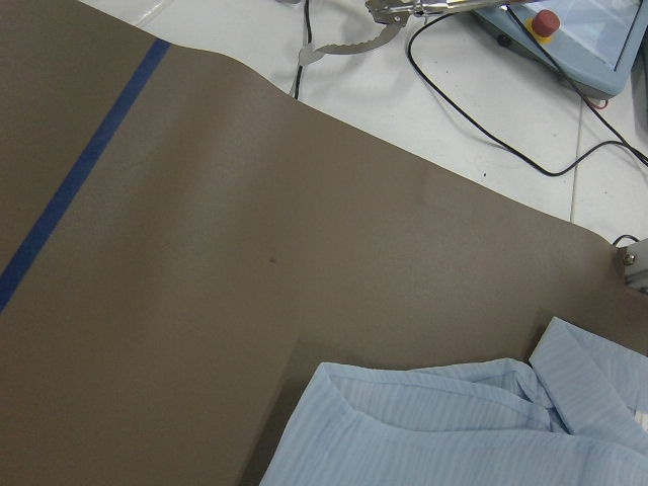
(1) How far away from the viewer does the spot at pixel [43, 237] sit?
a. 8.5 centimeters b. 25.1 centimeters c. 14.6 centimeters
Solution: b
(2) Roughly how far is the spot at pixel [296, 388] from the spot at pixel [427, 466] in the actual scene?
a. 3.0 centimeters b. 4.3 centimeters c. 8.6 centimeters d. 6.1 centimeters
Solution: c
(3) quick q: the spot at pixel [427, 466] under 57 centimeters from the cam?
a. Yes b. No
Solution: a
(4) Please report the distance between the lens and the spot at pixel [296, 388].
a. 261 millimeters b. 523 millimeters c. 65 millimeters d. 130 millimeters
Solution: a
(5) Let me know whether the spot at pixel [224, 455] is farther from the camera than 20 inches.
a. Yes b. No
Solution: b
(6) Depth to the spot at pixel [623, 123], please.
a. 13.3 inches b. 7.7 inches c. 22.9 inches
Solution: c
